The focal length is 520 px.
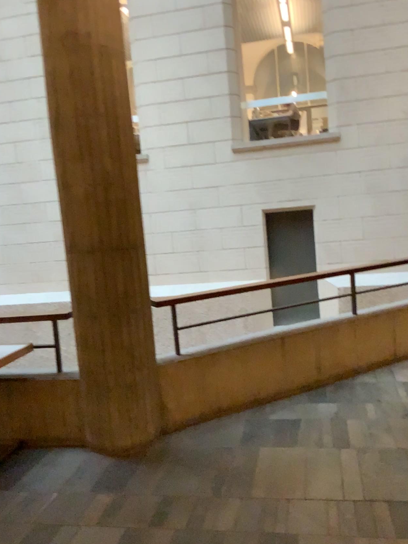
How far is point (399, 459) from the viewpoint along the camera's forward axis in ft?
10.0

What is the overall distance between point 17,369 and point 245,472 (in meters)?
1.88

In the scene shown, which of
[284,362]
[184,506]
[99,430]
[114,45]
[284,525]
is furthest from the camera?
[284,362]

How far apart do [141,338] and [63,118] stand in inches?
60.2

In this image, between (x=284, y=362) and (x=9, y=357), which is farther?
(x=284, y=362)

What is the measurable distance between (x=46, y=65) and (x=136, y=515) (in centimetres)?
274

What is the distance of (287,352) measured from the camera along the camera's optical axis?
14.2 feet

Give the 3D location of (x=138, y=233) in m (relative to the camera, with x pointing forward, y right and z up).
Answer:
(3.54, -0.45, 0.27)

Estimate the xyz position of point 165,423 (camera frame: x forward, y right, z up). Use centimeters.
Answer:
(378, -28, -110)

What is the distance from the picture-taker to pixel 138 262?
352cm

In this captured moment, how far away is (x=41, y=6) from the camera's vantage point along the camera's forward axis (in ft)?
10.7

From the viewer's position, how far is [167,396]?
150 inches

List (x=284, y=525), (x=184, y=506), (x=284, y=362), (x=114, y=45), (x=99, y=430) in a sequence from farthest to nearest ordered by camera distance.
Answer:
(x=284, y=362) > (x=99, y=430) > (x=114, y=45) > (x=184, y=506) > (x=284, y=525)

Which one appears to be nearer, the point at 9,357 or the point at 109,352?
the point at 109,352

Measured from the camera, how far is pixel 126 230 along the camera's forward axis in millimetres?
3456

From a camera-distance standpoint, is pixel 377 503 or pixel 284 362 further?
pixel 284 362

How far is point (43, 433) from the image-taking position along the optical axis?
3774 mm

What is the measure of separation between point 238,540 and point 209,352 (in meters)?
1.65

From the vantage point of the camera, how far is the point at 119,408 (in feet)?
11.5

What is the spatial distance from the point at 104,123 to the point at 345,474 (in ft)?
8.46

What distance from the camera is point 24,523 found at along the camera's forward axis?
276cm

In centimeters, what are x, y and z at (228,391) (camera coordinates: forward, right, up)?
(407, 20, -94)

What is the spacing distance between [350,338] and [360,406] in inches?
34.9
